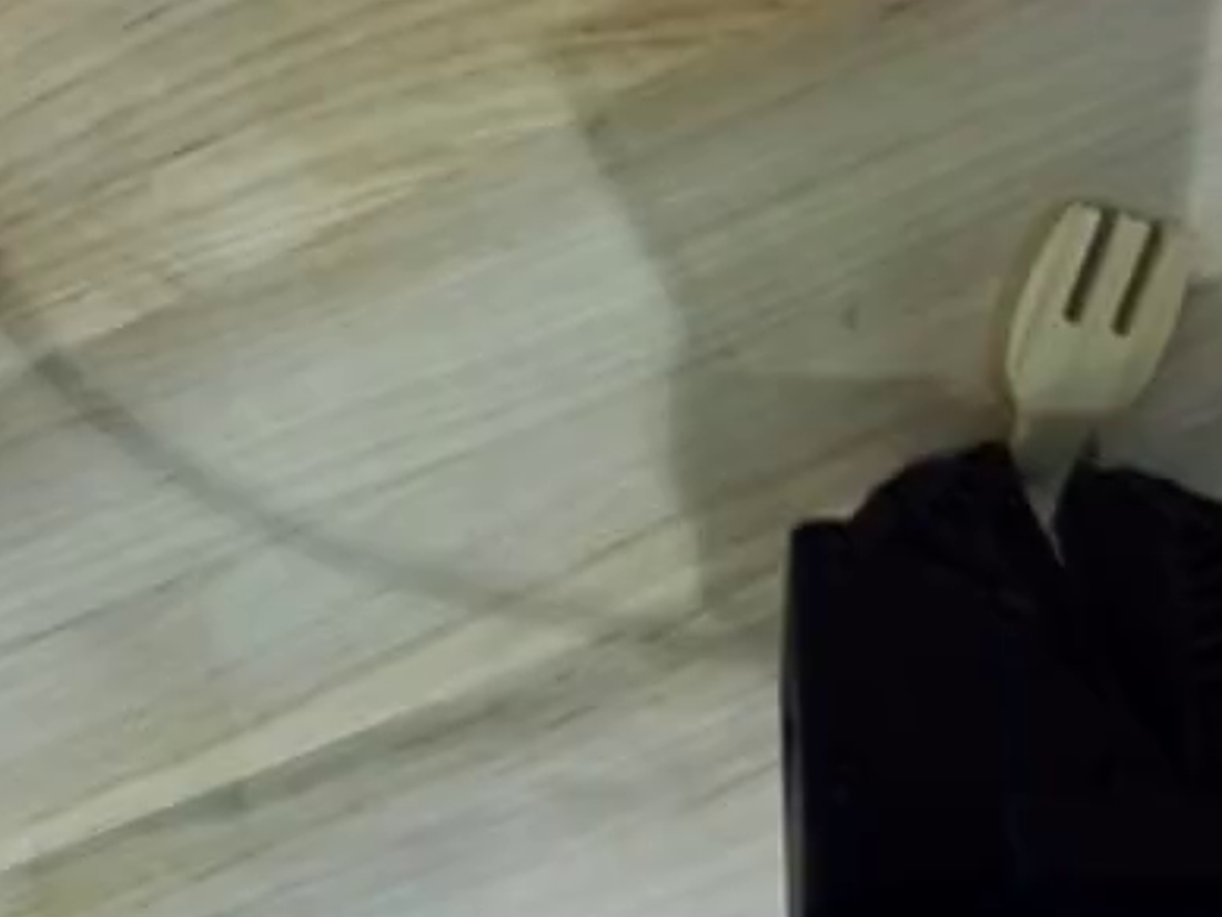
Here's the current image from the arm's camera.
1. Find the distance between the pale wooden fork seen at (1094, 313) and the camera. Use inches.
7.9 in
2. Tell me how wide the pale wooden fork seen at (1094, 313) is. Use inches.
1.1 in
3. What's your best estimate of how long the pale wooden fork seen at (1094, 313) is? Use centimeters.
5.0 cm
